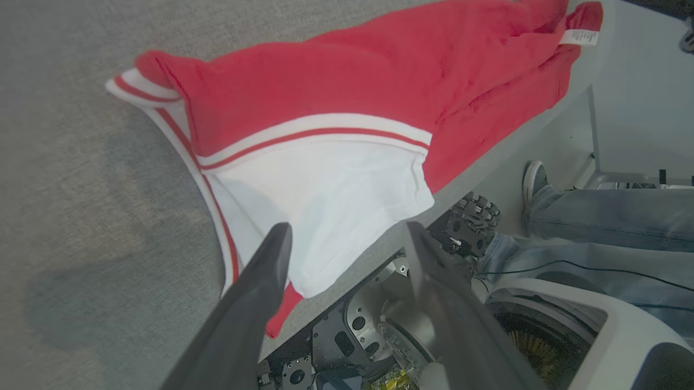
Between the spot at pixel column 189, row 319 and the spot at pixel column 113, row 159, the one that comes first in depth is the spot at pixel column 113, row 159.
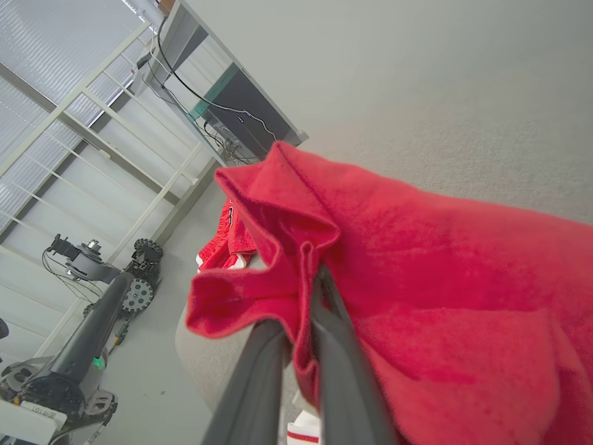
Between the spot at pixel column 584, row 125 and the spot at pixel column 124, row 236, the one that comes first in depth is the spot at pixel column 584, row 125.
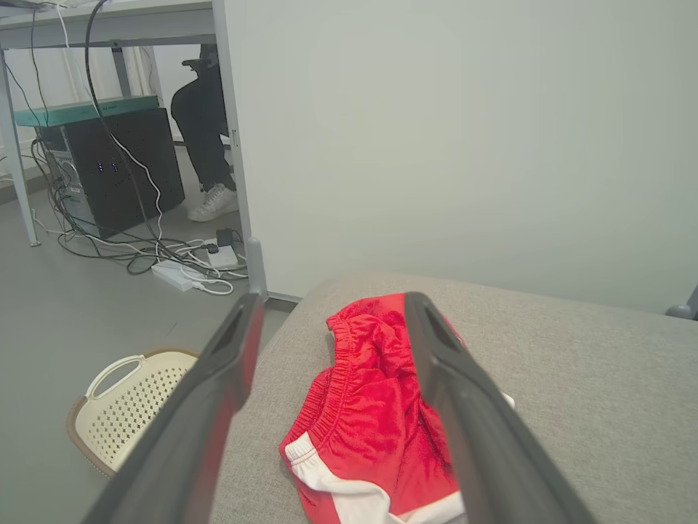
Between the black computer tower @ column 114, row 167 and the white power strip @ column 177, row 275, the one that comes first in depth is the white power strip.
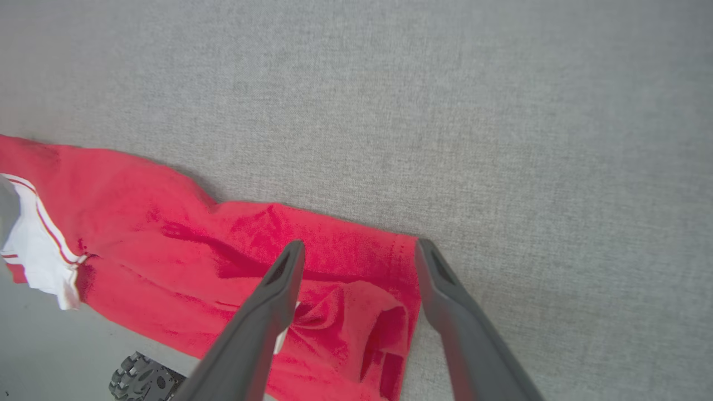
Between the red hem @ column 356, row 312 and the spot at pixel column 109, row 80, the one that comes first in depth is the red hem @ column 356, row 312.
